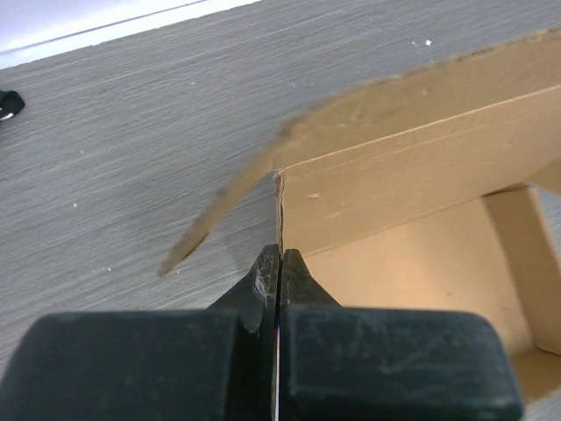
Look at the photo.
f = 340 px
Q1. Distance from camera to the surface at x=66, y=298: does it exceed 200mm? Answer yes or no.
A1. yes

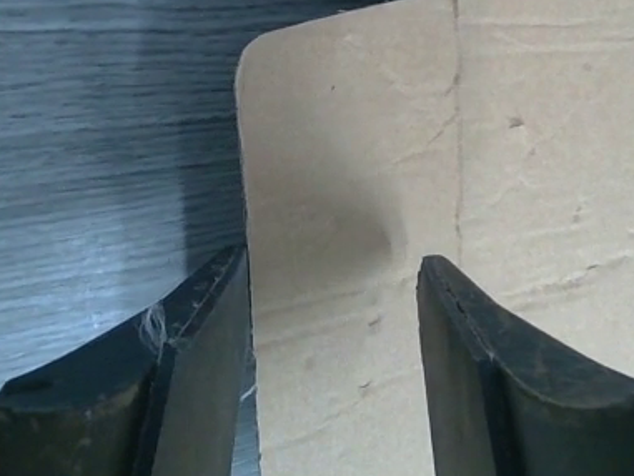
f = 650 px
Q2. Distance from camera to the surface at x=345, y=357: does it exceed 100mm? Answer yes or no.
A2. yes

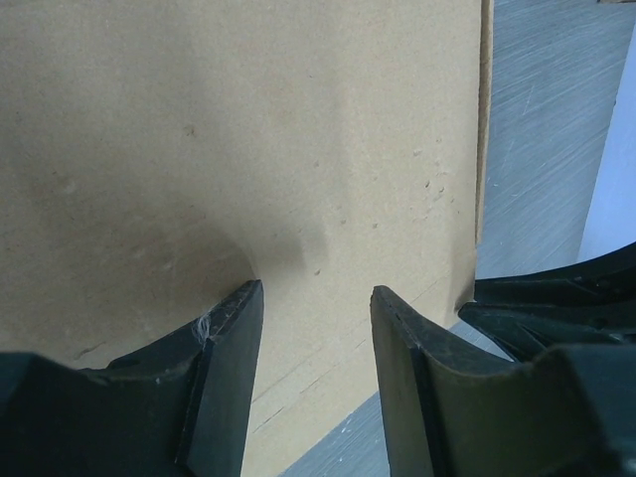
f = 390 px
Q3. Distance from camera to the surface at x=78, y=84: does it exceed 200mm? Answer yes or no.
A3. no

